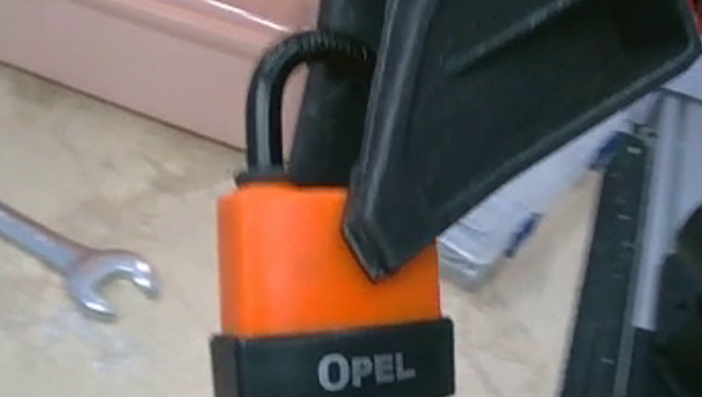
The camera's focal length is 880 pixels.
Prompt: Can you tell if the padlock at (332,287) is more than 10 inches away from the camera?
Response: no

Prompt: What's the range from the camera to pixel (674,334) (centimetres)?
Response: approx. 50.2 centimetres

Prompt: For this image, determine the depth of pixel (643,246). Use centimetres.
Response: approx. 61.1 centimetres

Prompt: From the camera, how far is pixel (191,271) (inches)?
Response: approx. 21.4 inches

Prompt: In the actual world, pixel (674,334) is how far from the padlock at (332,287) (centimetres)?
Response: approx. 40.1 centimetres

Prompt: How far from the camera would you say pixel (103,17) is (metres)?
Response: approx. 0.572 metres

